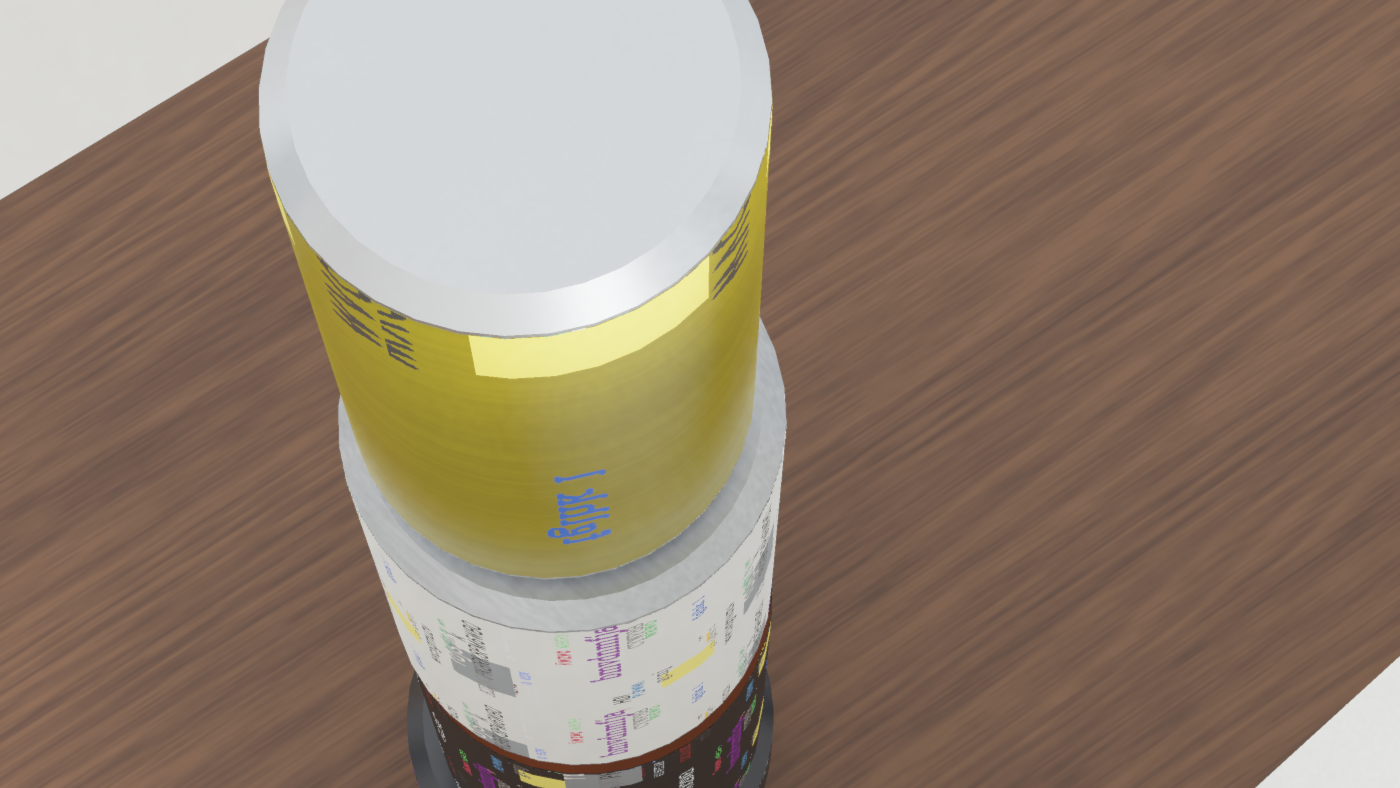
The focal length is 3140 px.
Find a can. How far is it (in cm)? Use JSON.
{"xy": [530, 257], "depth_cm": 39.2}
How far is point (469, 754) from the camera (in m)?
0.635
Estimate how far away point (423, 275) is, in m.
0.391
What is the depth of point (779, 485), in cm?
52.8
